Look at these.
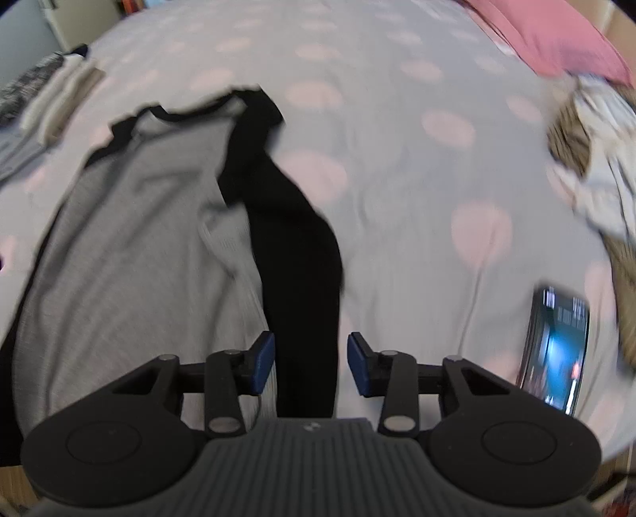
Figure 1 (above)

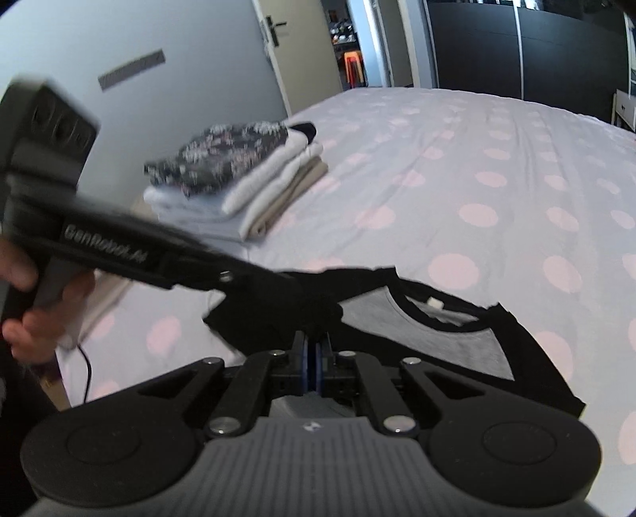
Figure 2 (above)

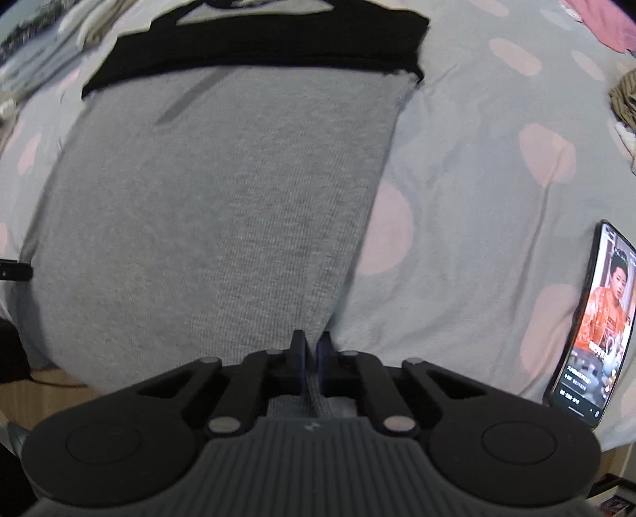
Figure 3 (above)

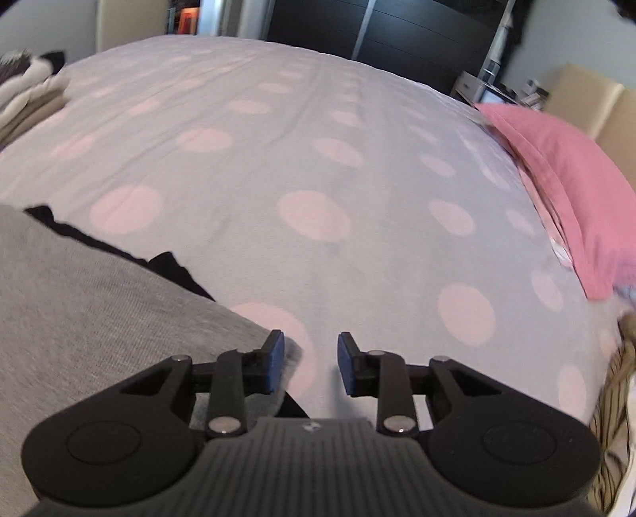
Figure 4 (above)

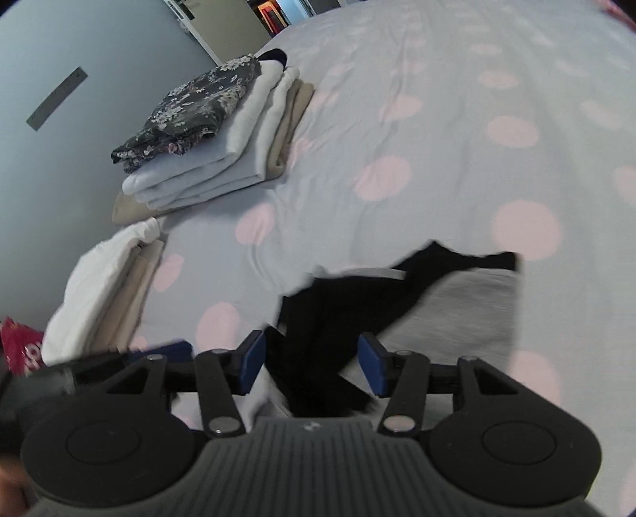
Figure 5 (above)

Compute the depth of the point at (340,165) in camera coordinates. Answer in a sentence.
The point at (340,165) appears at a camera distance of 0.377 m.

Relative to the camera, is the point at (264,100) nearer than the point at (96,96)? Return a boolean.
True

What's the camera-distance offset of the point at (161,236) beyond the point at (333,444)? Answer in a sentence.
The point at (161,236) is more remote from the camera than the point at (333,444) by 0.459 m.

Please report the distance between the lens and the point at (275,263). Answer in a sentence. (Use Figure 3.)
The estimated depth of the point at (275,263) from the camera is 0.180 m.

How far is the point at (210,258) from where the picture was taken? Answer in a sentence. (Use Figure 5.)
The picture puts the point at (210,258) at a depth of 0.406 m.

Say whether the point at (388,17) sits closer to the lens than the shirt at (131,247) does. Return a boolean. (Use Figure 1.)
False

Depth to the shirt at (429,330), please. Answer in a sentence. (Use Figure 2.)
Relative to the camera, the shirt at (429,330) sits at a depth of 0.314 m.

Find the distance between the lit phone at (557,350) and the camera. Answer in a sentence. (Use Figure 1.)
The depth of the lit phone at (557,350) is 0.176 m.

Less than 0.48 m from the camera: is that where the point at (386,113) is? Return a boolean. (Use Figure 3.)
True

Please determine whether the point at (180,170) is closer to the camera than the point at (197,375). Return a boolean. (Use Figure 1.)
False

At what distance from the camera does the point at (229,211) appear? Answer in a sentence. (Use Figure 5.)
The distance between the camera and the point at (229,211) comes out to 0.436 m.

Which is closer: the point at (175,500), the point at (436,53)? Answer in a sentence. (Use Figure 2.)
For the point at (175,500) versus the point at (436,53), closer to the camera is the point at (175,500).

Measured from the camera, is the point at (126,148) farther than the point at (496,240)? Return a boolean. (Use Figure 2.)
True

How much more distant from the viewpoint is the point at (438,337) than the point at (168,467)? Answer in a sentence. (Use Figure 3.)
Along the optical axis, the point at (438,337) lies beyond the point at (168,467) by 0.120 m.

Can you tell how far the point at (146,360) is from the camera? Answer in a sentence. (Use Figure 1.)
The range from the camera to the point at (146,360) is 0.209 m.

